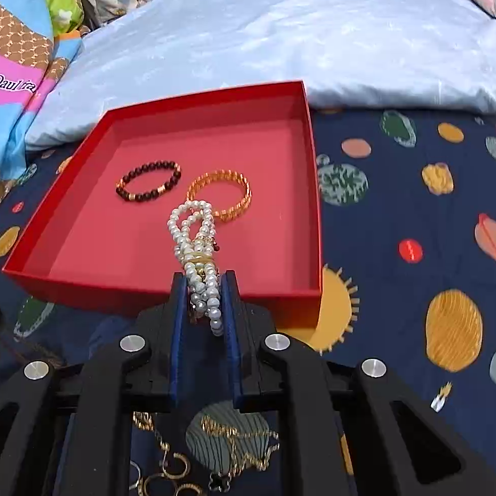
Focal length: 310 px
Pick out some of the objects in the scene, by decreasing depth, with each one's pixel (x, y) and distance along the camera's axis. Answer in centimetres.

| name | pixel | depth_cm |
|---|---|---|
| red box | [84, 246] | 28.3 |
| gold chain necklace | [239, 461] | 13.3 |

